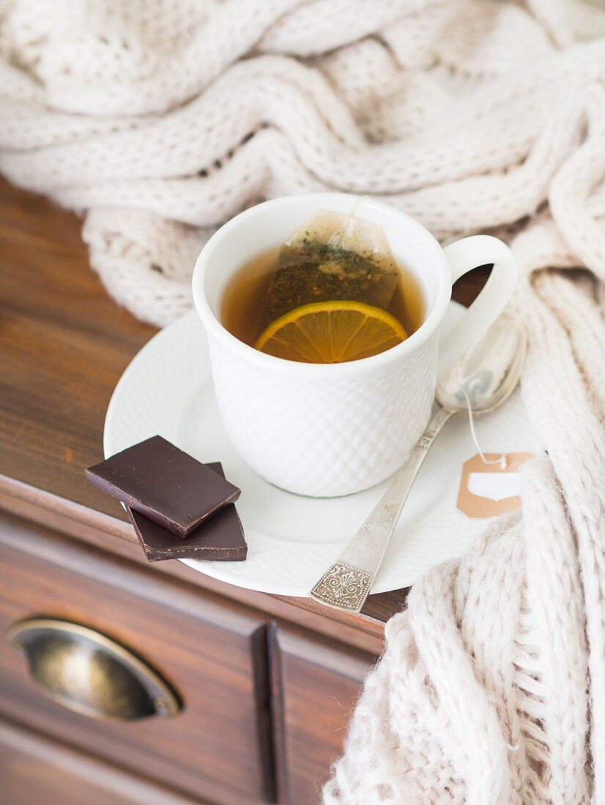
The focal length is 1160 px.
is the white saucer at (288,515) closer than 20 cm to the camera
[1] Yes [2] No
2
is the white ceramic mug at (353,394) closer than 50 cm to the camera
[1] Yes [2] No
1
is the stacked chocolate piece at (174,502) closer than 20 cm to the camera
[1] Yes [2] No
2
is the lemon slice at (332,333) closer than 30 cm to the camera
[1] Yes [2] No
2
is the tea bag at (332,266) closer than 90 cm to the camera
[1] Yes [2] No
1
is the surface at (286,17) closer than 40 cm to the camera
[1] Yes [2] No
2
